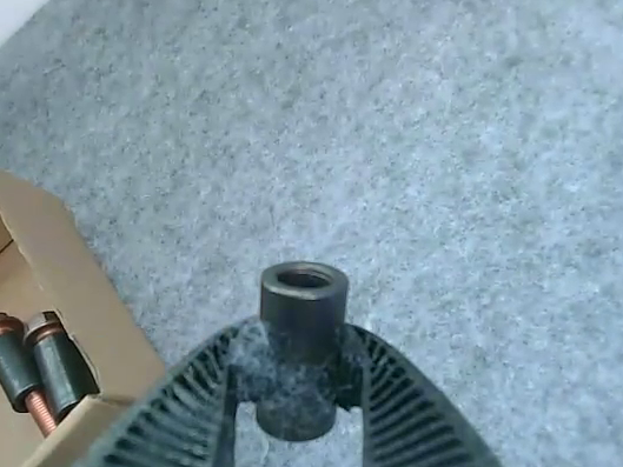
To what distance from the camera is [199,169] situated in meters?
0.26

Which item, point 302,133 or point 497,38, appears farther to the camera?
point 302,133

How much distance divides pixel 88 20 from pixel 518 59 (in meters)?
0.26

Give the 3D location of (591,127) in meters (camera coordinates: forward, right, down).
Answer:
(0.188, 0.101, -0.038)

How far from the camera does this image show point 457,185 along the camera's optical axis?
0.20 m

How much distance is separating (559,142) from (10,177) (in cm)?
24.2

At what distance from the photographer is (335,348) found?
0.351ft

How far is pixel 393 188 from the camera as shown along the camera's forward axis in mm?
211

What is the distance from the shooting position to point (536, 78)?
0.667 feet

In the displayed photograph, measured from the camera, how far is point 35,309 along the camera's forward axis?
0.865 feet

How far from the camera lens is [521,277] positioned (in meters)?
0.18

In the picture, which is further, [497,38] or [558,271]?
[497,38]

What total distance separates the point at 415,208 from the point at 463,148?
3.0cm

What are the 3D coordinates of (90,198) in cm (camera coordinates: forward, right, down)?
(27.8, -11.4, -1.8)

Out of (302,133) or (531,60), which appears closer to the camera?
(531,60)

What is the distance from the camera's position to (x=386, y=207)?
0.21 meters

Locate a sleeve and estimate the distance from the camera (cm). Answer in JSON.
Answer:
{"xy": [305, 298], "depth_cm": 10.1}

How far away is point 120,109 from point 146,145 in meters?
0.03
